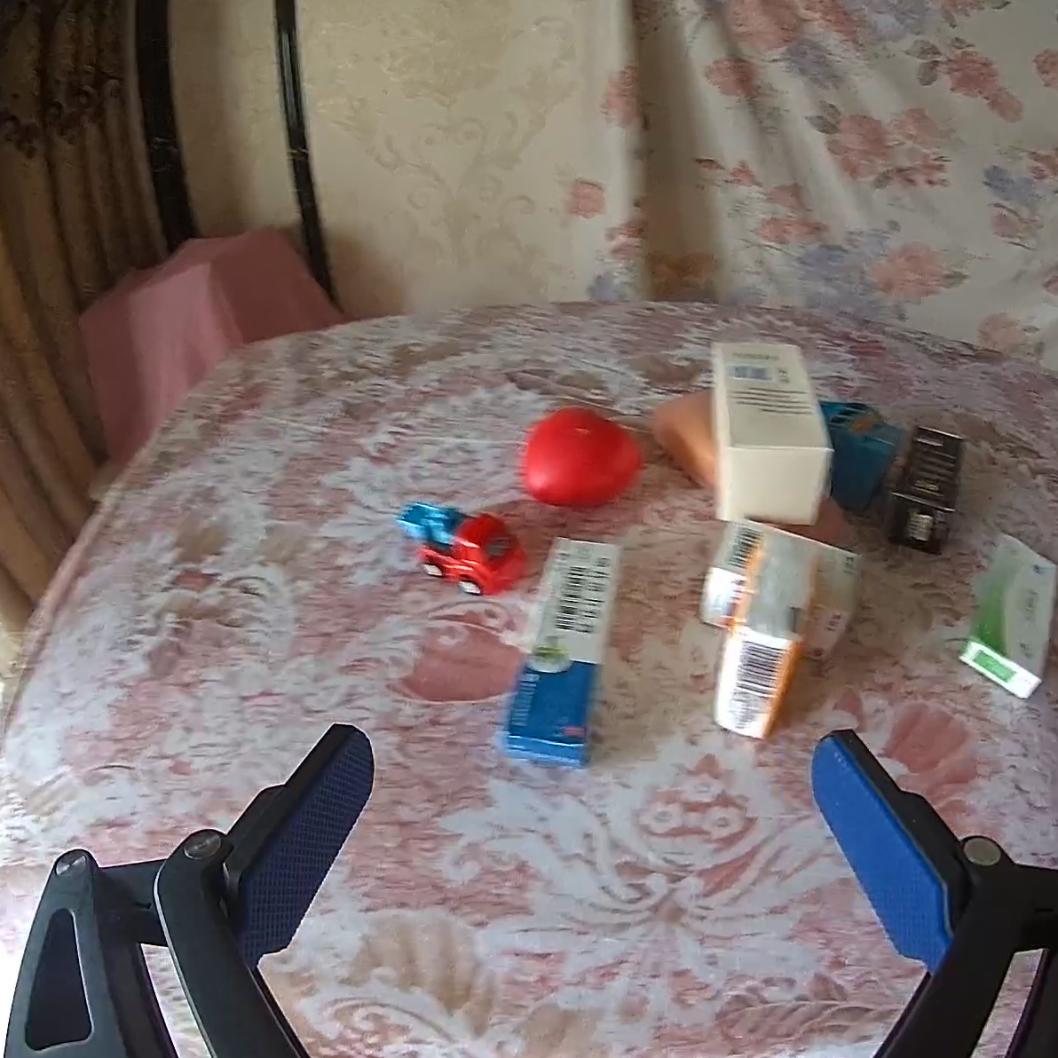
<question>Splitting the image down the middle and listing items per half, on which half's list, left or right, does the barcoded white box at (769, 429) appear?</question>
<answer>right</answer>
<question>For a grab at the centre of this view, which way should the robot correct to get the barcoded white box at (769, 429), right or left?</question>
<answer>right</answer>
